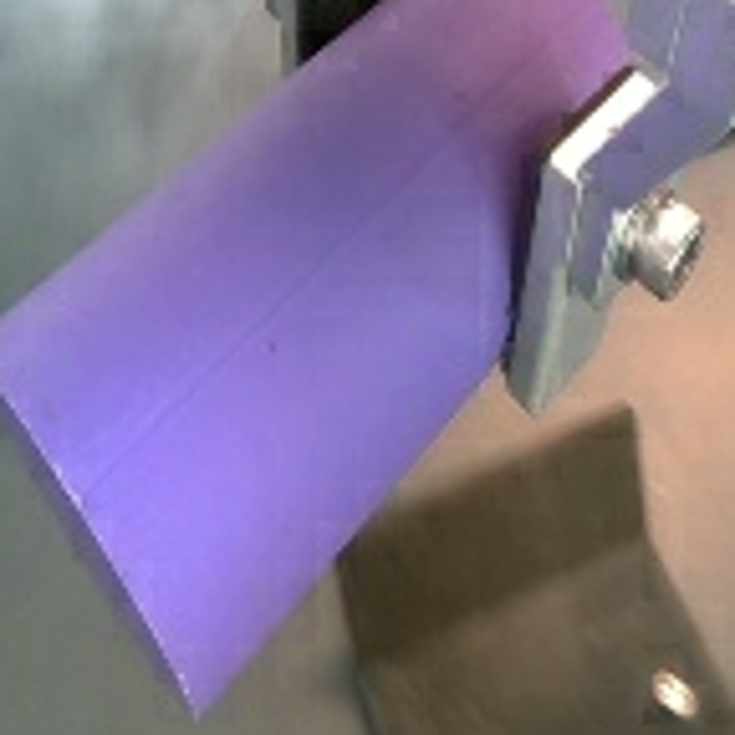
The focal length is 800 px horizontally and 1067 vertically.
The actual distance between the spot at <344, 38> and the spot at <533, 717> is close to 0.190 m.
A string stretched from the spot at <79, 564> to the spot at <380, 278> would measure 0.219 m.
From the viewpoint of this photo, the spot at <79, 564> is 0.302 m away.
The camera is separated from the spot at <227, 334> by 0.115 m.
